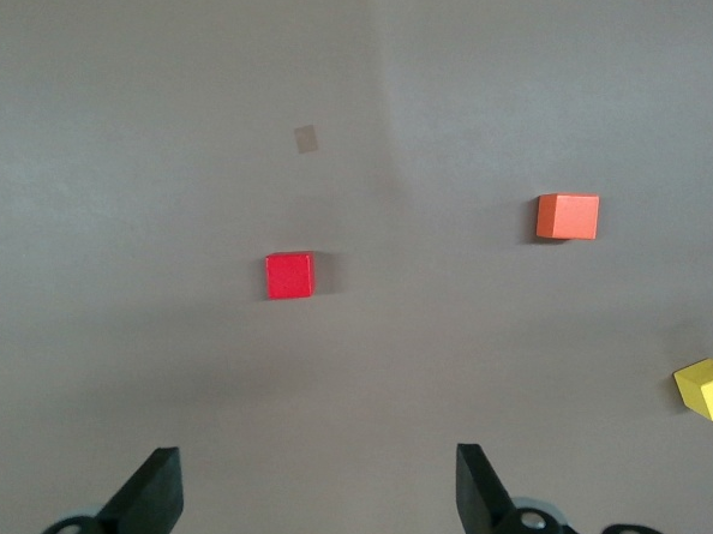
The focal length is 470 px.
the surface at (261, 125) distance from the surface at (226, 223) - 12.2 cm
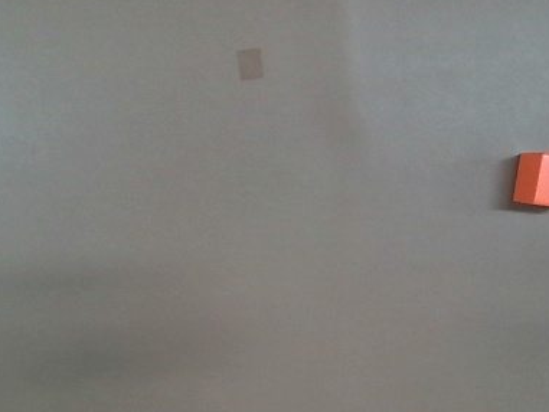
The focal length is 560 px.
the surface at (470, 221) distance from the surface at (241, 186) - 23.4 cm
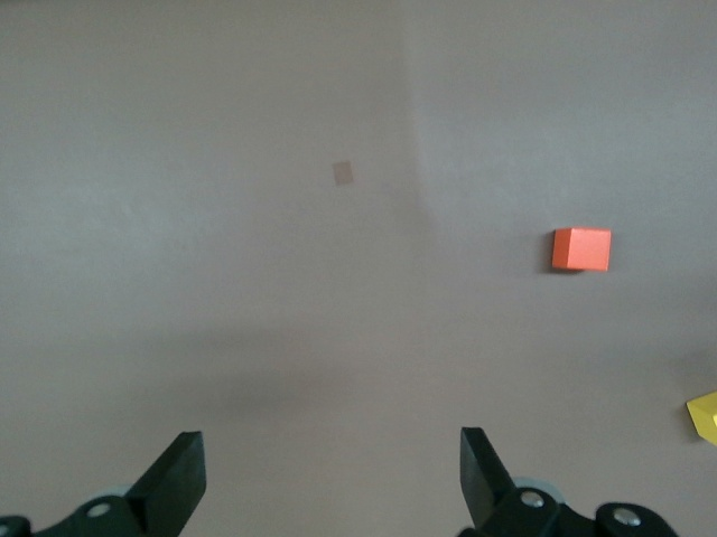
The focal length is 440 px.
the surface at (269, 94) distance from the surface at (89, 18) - 25.7 cm
